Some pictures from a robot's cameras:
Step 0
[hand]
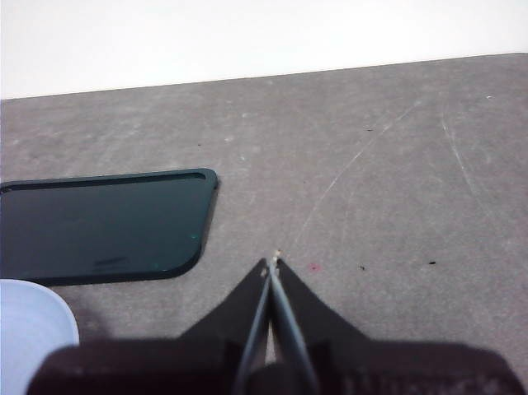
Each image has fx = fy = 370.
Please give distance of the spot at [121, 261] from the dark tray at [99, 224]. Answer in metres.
0.066
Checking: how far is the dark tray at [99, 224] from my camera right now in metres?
0.357
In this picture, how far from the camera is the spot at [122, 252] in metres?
0.321
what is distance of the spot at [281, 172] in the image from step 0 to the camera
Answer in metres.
0.422
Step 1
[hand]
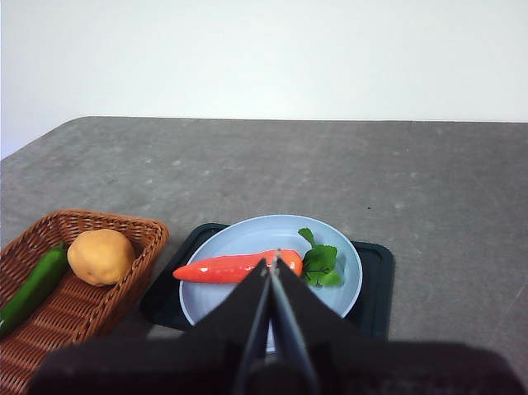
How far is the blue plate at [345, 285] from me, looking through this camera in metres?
0.397
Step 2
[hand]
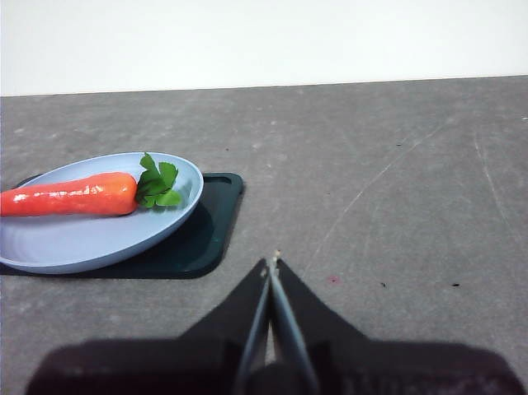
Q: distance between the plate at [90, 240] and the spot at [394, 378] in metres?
0.346
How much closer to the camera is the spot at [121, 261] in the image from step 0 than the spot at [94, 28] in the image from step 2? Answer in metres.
0.412
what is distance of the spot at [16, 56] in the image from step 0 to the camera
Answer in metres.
0.720
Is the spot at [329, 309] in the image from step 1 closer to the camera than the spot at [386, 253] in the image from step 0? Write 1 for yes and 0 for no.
1
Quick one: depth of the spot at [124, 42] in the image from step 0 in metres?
0.707
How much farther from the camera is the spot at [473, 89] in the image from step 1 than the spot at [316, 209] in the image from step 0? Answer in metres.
0.303
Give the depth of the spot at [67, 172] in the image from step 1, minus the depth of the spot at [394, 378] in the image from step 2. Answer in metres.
0.687
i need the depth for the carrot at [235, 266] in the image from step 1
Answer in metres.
0.398
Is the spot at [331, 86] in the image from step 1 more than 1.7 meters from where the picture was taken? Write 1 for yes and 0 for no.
0
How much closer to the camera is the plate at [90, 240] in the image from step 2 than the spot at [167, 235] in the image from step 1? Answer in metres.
0.096
